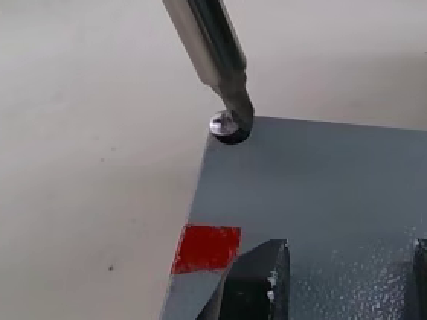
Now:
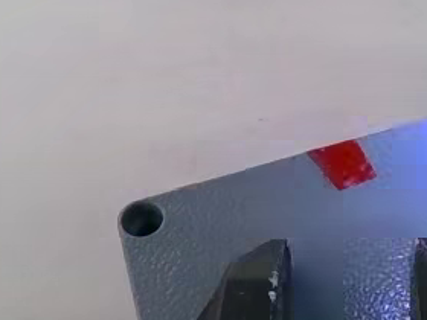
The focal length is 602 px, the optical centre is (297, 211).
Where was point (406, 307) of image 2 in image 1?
moved
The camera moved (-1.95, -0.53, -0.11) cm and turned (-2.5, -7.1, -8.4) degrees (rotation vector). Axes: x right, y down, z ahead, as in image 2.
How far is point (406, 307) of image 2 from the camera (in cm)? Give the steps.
Same point in image 1: it moved, so can't triangulate
Depth by eye ≈ 10.1 cm
